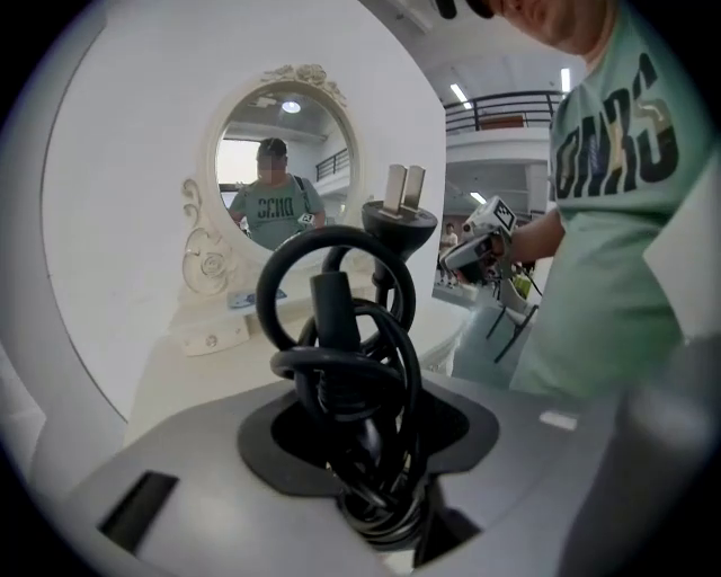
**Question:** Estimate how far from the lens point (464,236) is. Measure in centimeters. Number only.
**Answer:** 32.8

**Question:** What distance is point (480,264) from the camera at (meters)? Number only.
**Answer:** 0.294

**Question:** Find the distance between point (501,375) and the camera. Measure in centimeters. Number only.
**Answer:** 108.6

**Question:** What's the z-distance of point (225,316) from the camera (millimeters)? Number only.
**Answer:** 320

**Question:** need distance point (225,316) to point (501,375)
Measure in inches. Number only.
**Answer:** 69.7

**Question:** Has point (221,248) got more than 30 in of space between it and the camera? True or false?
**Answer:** false

